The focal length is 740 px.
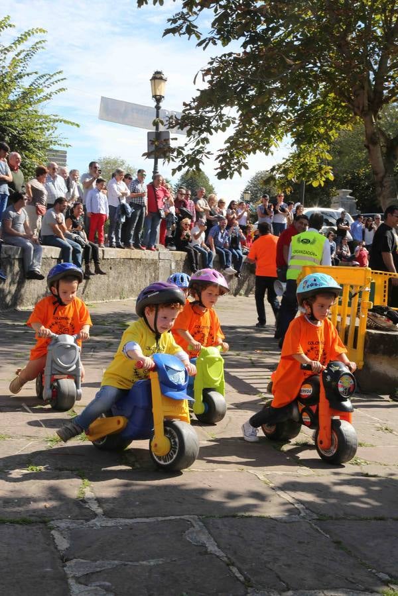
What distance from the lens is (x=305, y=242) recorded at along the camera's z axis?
9781 millimetres

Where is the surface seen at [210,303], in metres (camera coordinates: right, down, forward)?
(0.10, 0.05, 6.36)

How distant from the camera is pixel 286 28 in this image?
33.0ft

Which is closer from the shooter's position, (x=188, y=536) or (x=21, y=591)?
(x=21, y=591)

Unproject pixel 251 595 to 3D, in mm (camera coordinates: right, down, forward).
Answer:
(204, 1164, 2910)

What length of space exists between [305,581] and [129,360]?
221 centimetres

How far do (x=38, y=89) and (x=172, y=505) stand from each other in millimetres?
20062

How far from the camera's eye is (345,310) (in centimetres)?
849

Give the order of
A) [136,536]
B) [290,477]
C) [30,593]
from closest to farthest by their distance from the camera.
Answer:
[30,593], [136,536], [290,477]

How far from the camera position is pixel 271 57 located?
34.4 feet

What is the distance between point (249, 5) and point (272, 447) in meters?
7.05

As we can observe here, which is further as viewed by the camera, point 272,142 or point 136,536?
point 272,142

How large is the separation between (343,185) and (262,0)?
45287 mm

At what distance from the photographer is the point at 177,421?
4551 millimetres

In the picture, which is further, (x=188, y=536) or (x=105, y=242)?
(x=105, y=242)

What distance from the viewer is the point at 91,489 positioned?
409 cm

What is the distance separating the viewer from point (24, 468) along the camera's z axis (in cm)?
440

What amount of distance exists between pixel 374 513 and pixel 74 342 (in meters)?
3.06

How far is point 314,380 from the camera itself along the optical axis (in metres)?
5.38

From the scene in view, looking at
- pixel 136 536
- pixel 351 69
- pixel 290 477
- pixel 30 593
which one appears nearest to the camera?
pixel 30 593

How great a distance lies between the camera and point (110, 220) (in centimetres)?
1552

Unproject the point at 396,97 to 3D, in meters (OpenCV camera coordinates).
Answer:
(3.44, -3.50, 12.98)

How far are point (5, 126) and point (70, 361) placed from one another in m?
17.1
